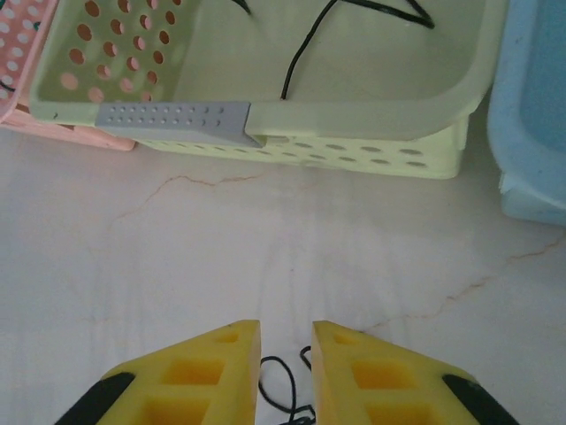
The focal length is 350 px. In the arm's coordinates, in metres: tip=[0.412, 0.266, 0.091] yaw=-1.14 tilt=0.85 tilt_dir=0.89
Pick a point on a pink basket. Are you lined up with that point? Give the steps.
Pink basket: pixel (24, 18)
Where the gripper would land, going straight down: (358, 325)
Error right in the image ≈ -0.306 m
Error up in the image ≈ 0.277 m
Image right, in the arm's axes = (cos(yaw), sin(yaw)) = (cos(-1.14), sin(-1.14)) = (0.418, -0.909)
Image up, in the arm's axes = (-sin(yaw), cos(yaw)) = (0.909, 0.418)
Move = error right × image right + error up × image up = -0.306 × (0.418, -0.909) + 0.277 × (0.909, 0.418) = (0.124, 0.394) m
Goal = tip + move = (0.412, 0.266) + (0.124, 0.394) = (0.536, 0.660) m
Length of the move = √(0.124² + 0.394²) = 0.413 m
Lined up (within 0.02 m)? 0.413 ≥ 0.02, so no
